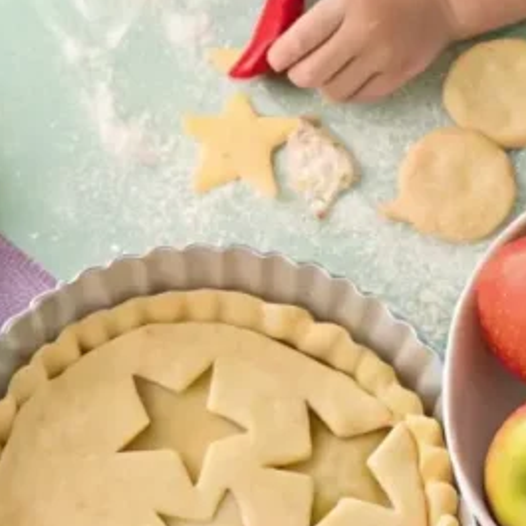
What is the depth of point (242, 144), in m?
1.08
